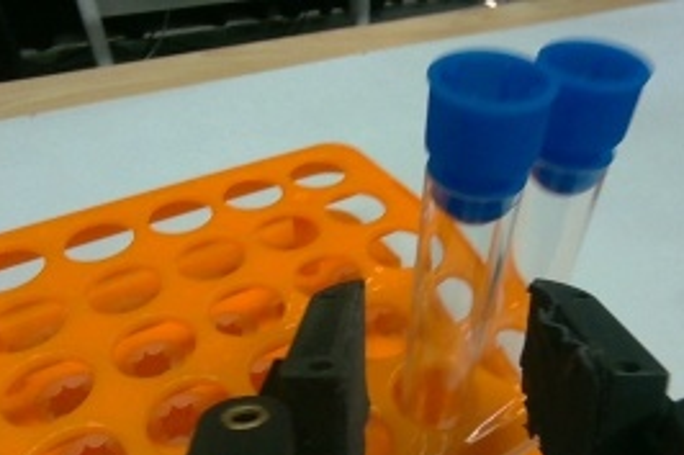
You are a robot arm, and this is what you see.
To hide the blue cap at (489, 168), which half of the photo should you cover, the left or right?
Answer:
right
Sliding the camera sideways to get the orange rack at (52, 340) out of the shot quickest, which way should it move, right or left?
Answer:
right
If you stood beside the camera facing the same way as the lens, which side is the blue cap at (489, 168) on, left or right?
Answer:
right
